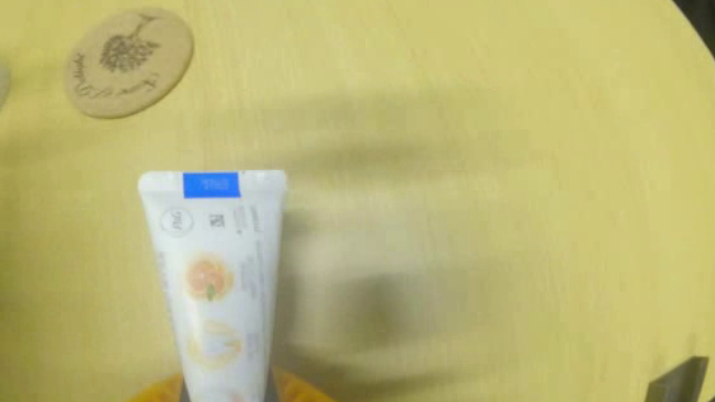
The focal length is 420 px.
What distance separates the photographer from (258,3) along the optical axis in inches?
9.45

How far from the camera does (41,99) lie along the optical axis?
0.219m

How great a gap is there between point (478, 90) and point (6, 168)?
0.317 metres

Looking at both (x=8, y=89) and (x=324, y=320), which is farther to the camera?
(x=8, y=89)

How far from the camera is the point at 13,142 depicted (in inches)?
8.29

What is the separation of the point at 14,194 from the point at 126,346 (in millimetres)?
145

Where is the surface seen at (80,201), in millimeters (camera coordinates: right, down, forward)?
(-163, -1, 202)

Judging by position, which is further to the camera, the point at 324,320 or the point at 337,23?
the point at 337,23

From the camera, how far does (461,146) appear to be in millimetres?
217

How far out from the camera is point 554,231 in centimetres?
20.8

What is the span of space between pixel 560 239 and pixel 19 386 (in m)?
0.344

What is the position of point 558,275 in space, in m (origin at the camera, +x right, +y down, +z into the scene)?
(0.113, 0.043, 0.202)

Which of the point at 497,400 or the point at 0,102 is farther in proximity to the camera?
the point at 0,102

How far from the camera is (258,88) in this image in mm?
223

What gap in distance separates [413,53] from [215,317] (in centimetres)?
20.1

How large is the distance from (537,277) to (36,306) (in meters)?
0.293

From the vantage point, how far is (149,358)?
0.183m

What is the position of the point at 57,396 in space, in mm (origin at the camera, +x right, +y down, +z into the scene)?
(-171, 140, 171)

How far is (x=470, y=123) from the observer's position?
0.724 ft

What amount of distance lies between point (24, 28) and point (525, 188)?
40.6 cm

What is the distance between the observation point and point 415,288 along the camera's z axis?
198 mm
